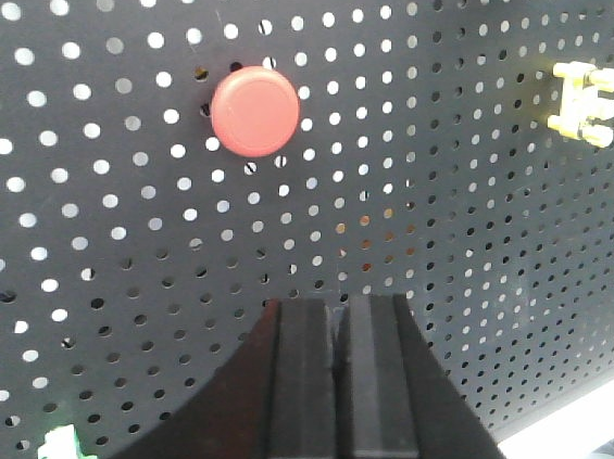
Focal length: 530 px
Question: What distance is the red button from the camera at?
A. 225 millimeters B. 401 millimeters
Answer: A.

Question: width of the red button?
A. 74 millimeters B. 11 millimeters C. 39 millimeters D. 20 millimeters
Answer: C.

